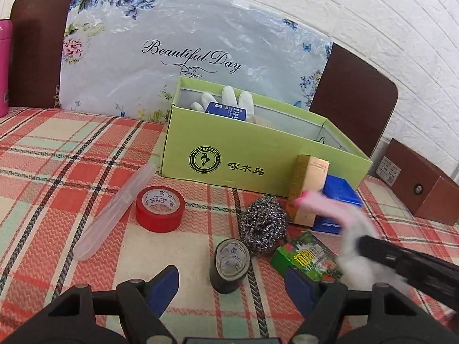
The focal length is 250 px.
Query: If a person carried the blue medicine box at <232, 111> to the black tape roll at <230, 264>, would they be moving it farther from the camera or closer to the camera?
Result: closer
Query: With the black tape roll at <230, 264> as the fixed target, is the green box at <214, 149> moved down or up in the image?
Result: down
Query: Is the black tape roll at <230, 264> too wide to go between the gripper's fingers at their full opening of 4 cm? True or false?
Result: false
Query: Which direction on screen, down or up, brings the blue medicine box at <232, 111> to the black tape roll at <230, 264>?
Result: down
